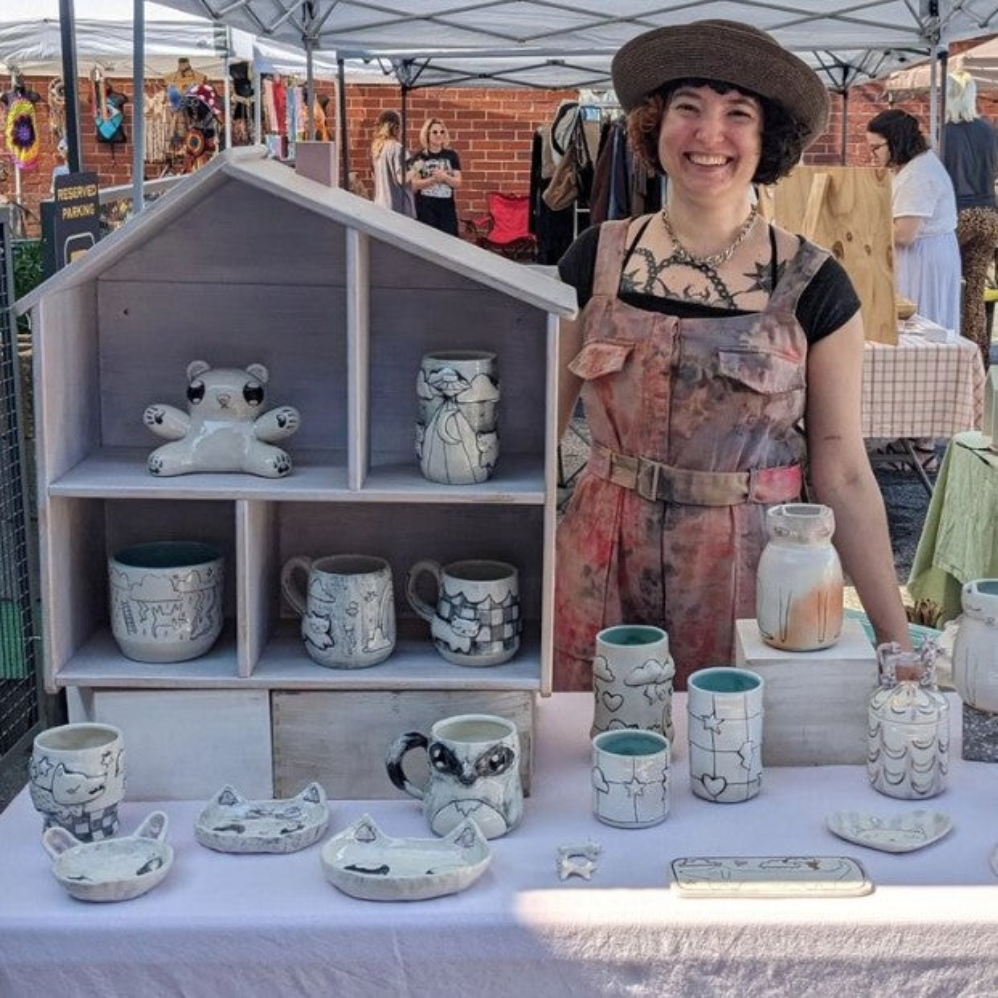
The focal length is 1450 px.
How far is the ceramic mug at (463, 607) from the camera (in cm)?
147.5
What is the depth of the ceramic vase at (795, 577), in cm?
149.0
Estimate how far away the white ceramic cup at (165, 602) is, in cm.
146.8
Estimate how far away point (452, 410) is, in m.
1.45
